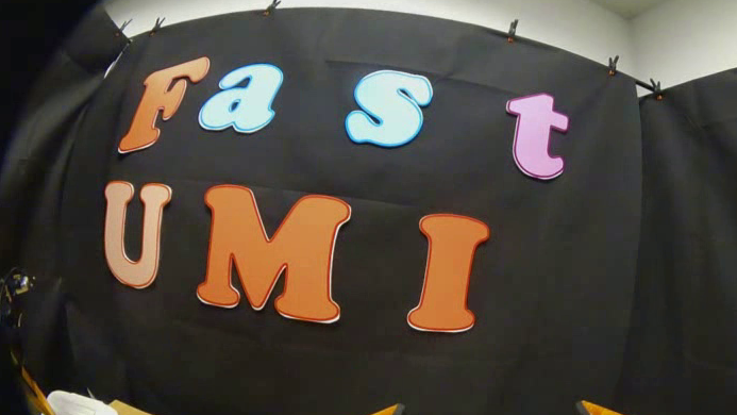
(1) Find the distance between point x=372, y=251 and the camera. Use inches. Tell me briefly.
Solution: 30.8 in or so.
(2) What's the z-distance of point x=312, y=69 from the camera, in inches? Answer in a sentence.
Solution: Its depth is about 33.5 in.
(3) What's the range from the camera to point x=509, y=327, in inches? Tell me briefly.
Solution: Roughly 30.4 in from the viewpoint.
(4) quick q: point x=667, y=64 under 100 in from the cam?
Solution: Yes
(5) From point x=288, y=106, how far is point x=667, y=64, in inches? Tell me briefly.
Solution: About 82.1 in apart.
(6) Looking at this photo, what's the depth of point x=339, y=299, in inches? Tell me briefly.
Solution: 30.3 in.
(7) How far away from the viewer does point x=548, y=84 sit, in inches? Tell me briefly.
Solution: Around 34.6 in.
(8) please estimate depth for point x=288, y=106
Use inches. Tell me briefly.
Solution: Roughly 32.7 in.
